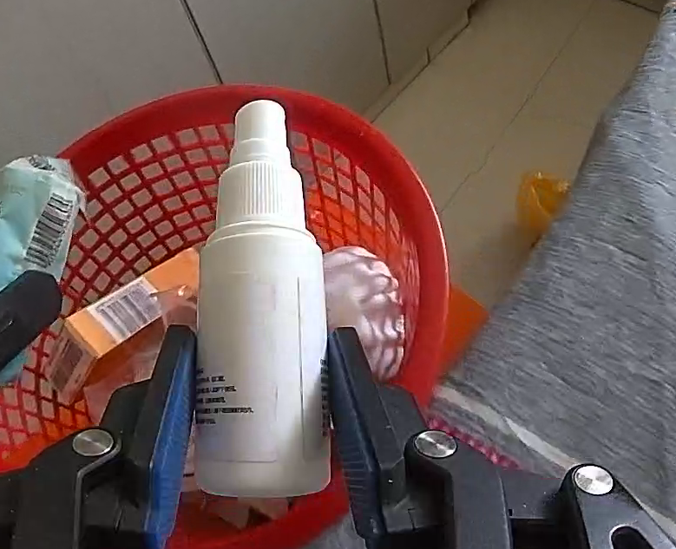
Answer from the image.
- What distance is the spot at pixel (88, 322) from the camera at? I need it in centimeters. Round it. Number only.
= 22
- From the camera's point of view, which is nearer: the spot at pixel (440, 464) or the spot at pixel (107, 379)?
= spot at pixel (440, 464)
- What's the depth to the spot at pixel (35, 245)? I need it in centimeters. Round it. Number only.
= 15
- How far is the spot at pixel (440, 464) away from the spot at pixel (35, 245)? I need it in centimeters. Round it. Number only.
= 14
